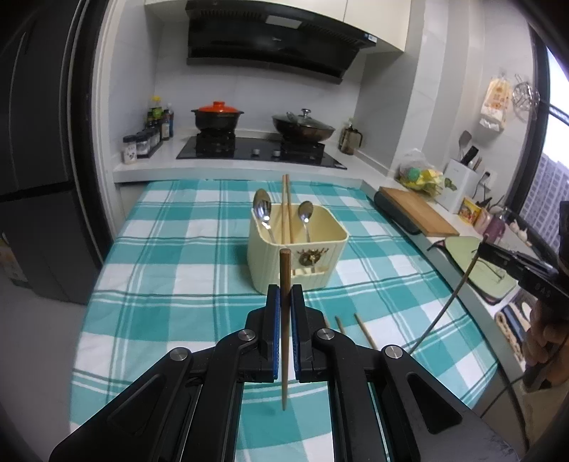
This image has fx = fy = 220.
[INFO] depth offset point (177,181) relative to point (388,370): 65.7 centimeters
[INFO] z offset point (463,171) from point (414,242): 11.0 centimeters
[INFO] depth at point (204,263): 43.7 centimeters
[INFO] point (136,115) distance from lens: 72.9 centimeters
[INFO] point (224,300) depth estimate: 37.5 centimeters
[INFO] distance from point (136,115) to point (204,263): 84.5 centimeters
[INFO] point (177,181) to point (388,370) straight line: 81.0 centimeters
